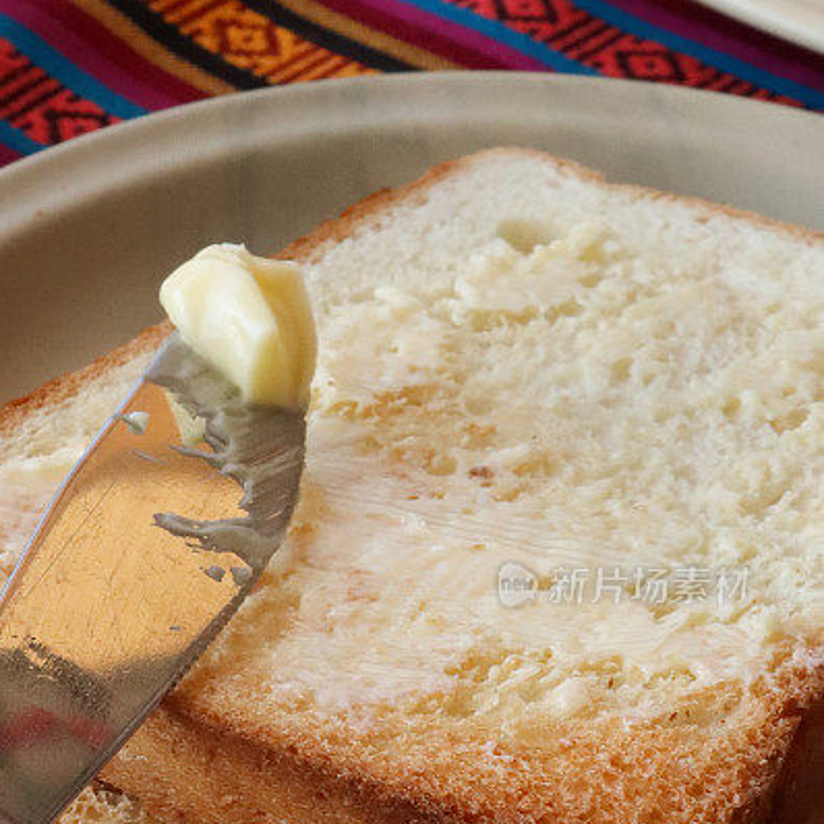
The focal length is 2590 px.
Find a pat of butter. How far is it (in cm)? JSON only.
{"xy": [247, 321], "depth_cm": 30.9}
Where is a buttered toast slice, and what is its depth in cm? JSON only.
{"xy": [458, 564], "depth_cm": 30.8}
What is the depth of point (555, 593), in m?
0.30
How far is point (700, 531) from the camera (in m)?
0.31
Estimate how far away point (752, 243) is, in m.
0.35
